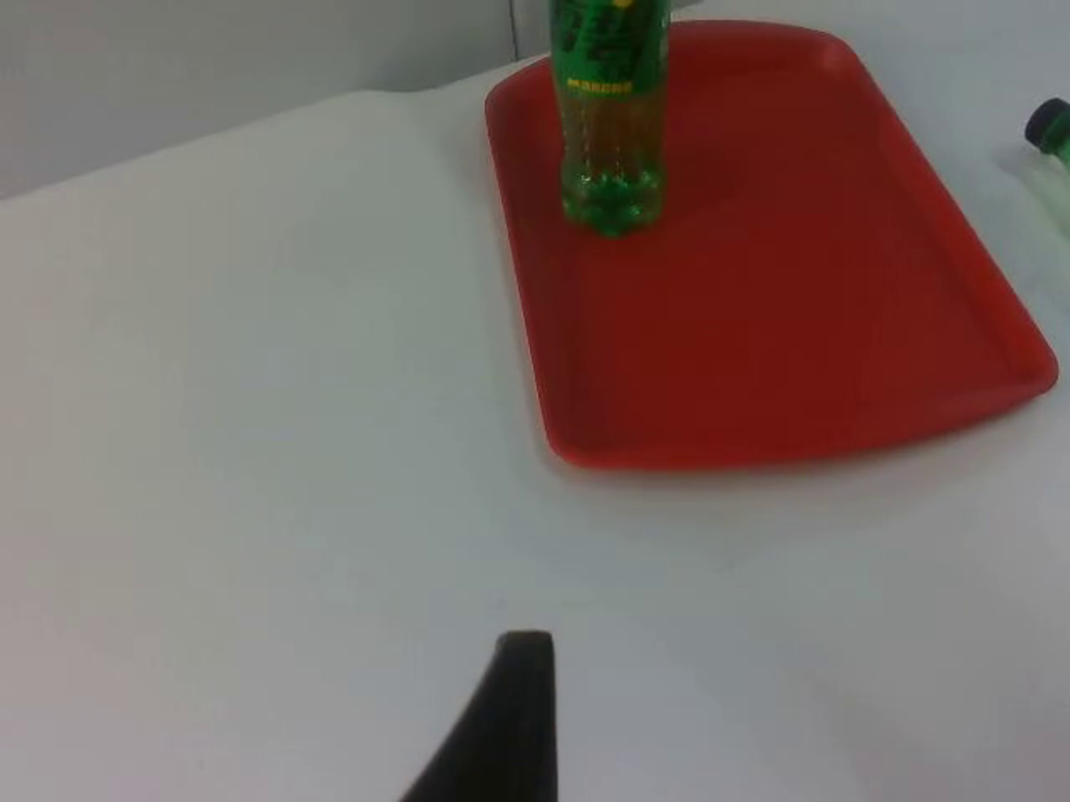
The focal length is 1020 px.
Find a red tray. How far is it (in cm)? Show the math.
Location: (811, 308)
Edges: (519, 285), (953, 203)
Size in pixels = √((953 - 519)² + (285 - 203)²) = 442 px
Physical size ≈ 25.7 cm
Depth = focal length · physical size / size in pixels = 1020 · 25.7 / 442 = 59.3 cm
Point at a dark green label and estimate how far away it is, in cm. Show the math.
Location: (611, 42)
Edges: (554, 47), (666, 47)
Size in pixels = 666 - 554 = 112 px
Physical size ≈ 5.8 cm
Depth = focal length · physical size / size in pixels = 1020 · 5.8 / 112 = 52.8 cm
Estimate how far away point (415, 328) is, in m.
0.58
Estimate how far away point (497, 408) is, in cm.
53.6
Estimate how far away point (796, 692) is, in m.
0.42
